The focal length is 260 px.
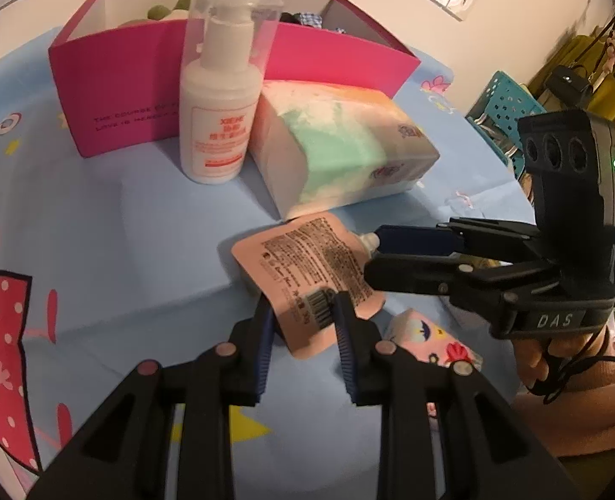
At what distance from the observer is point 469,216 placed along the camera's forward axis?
0.787ft

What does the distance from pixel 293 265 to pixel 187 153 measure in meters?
0.091

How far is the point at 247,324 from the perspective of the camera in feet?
0.319

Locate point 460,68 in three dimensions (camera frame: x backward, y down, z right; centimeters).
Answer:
(-47.2, -46.5, 40.5)

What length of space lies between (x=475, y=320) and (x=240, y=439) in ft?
0.584

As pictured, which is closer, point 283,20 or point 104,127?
point 104,127

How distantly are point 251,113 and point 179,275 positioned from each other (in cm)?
9.5

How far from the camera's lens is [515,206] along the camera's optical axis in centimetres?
31.5

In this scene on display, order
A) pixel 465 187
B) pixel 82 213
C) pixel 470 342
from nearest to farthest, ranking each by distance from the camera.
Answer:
pixel 82 213 < pixel 470 342 < pixel 465 187

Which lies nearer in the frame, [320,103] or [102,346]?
[102,346]

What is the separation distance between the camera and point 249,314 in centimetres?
13.0

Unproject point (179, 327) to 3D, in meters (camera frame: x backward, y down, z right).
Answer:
(-0.114, 0.039, -0.063)

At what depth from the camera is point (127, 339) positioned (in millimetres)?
101

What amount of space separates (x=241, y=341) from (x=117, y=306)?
7.6 centimetres

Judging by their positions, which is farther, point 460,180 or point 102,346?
point 460,180

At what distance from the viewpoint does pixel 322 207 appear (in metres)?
0.163

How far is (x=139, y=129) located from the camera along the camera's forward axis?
0.139m

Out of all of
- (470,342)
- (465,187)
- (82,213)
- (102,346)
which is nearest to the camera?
(102,346)

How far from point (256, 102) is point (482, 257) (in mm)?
174

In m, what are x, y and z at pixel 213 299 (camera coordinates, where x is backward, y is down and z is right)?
(-0.127, 0.026, -0.048)

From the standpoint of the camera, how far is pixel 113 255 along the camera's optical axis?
0.378ft

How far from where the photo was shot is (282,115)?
0.128 metres

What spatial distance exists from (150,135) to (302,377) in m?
0.186
